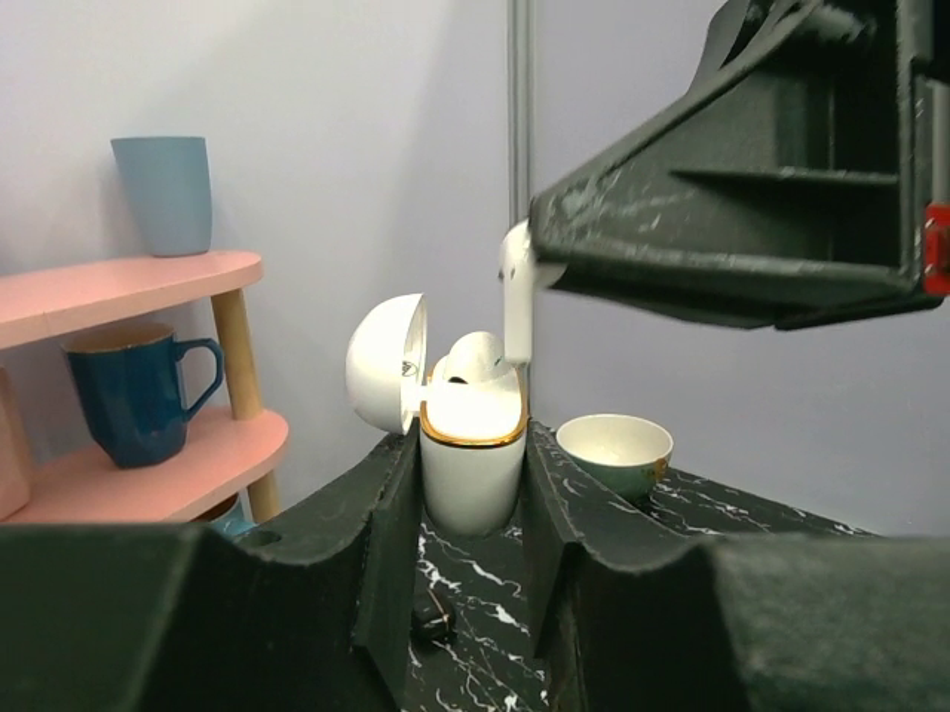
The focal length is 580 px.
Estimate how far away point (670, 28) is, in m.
0.758
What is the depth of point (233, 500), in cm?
53.1
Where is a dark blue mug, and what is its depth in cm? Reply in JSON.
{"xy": [123, 367], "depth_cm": 45.6}
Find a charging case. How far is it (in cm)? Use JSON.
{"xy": [472, 422], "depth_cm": 11.4}
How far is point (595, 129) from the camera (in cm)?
86.5
